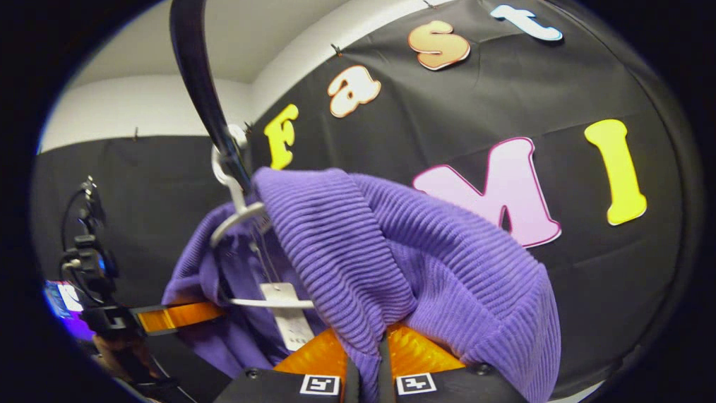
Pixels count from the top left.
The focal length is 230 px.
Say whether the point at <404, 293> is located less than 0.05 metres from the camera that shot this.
no

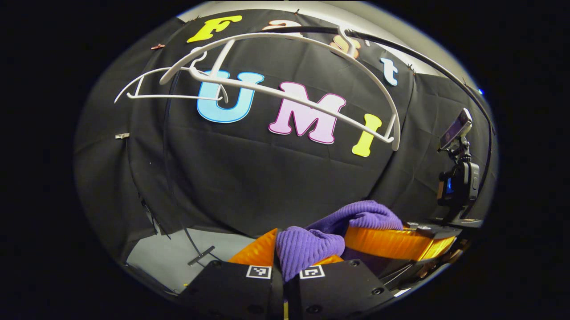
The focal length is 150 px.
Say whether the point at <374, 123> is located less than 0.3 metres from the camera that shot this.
no

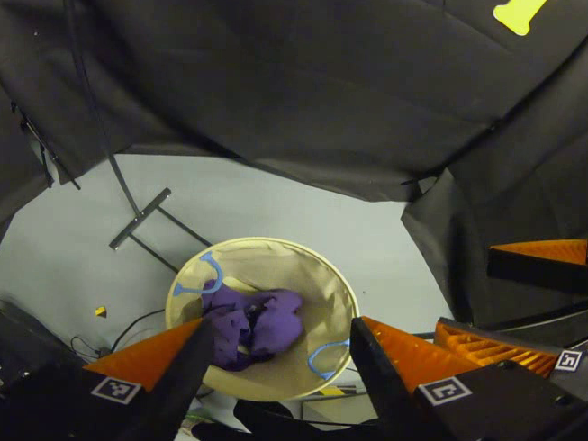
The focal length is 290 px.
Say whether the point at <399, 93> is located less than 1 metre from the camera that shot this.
yes

